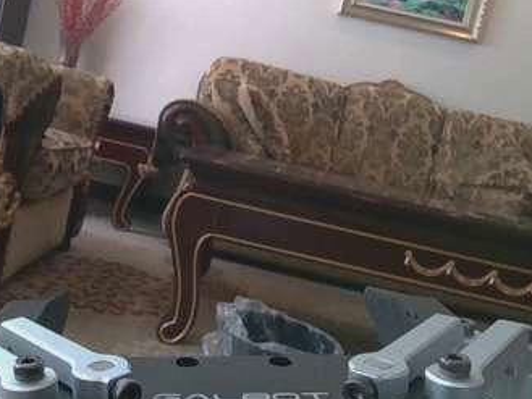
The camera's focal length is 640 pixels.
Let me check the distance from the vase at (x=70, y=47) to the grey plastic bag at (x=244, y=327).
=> about 2.708 meters
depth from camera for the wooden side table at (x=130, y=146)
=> about 2.972 meters
